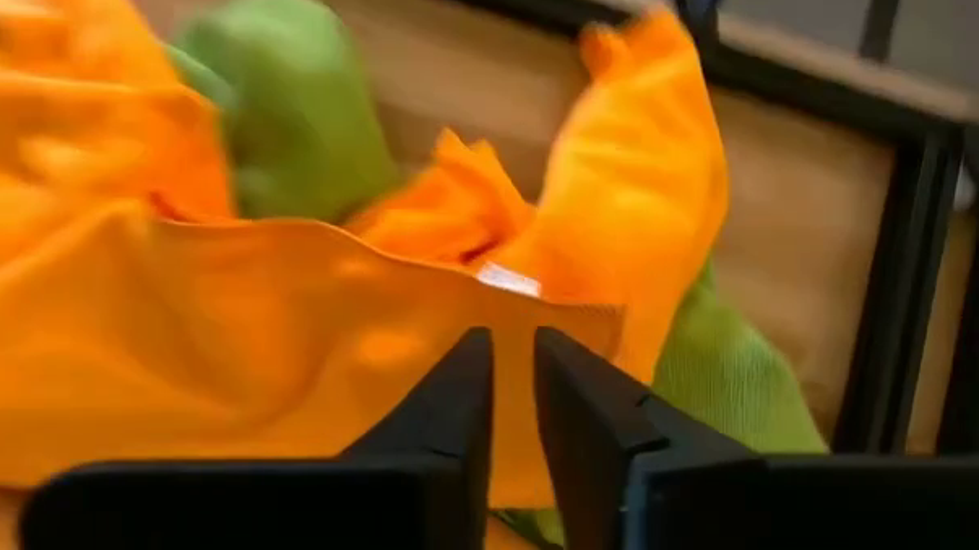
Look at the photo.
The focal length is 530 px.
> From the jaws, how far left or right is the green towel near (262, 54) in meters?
0.097 m left
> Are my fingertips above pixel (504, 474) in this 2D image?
yes
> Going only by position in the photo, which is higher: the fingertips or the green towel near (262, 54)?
the green towel near (262, 54)
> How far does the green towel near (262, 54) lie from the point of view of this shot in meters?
0.218 m
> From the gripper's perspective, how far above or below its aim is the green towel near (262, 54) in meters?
0.059 m up
